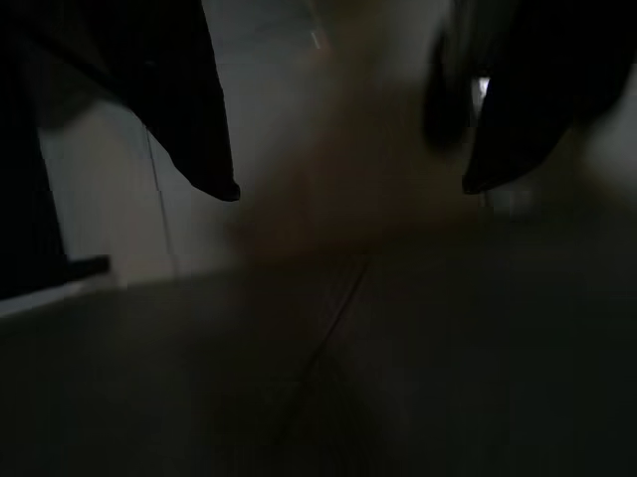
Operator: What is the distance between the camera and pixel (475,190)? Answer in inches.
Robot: approx. 4.4 inches
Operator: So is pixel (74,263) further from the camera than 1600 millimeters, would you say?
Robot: no
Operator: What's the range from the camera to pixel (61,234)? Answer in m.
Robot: approx. 0.810 meters
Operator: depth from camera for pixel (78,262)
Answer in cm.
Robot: approx. 76.9 centimeters
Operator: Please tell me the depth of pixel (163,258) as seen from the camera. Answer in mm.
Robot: approx. 754 millimeters
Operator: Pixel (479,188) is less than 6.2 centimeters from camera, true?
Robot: no
